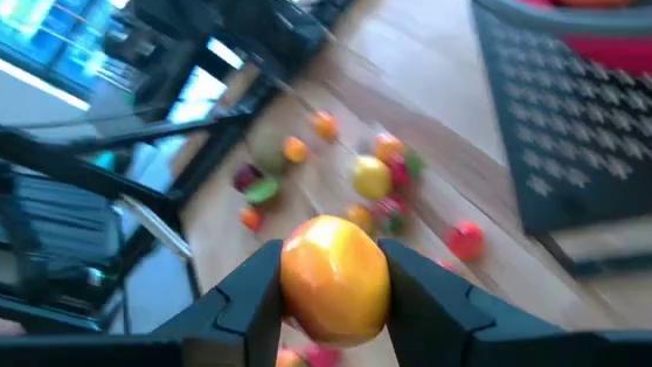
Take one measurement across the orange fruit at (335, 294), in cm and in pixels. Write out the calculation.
Actual size ≈ 3.0 cm
Endpoints: (335, 216), (335, 346)
Apparent size = 346 − 216 = 130 px
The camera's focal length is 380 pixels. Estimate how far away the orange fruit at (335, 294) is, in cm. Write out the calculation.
Depth = focal length × actual size ÷ apparent size = 380 × 3.0 ÷ 130 = 8.8 cm
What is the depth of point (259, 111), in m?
0.653
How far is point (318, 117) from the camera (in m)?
0.507
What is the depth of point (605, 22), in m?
0.121
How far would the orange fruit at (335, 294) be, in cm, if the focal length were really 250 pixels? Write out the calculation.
Depth = focal length × actual size ÷ apparent size = 250 × 3.0 ÷ 130 = 5.8 cm
